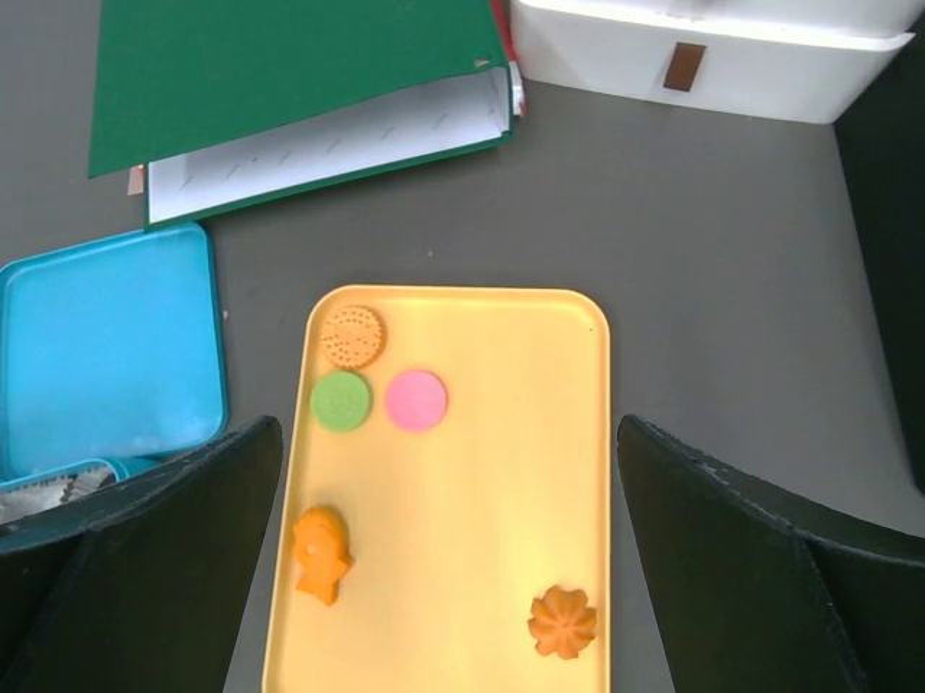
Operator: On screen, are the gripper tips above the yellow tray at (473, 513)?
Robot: yes
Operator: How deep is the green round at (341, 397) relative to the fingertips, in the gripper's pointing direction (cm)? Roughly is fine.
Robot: 16
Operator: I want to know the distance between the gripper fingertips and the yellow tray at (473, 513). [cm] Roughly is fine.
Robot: 26
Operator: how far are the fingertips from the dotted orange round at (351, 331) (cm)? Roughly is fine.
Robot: 28
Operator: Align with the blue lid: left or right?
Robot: left
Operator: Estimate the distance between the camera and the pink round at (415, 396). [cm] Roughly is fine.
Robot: 41
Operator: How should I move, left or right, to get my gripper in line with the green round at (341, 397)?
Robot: left
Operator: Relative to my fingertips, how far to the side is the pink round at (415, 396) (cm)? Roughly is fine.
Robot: left 3
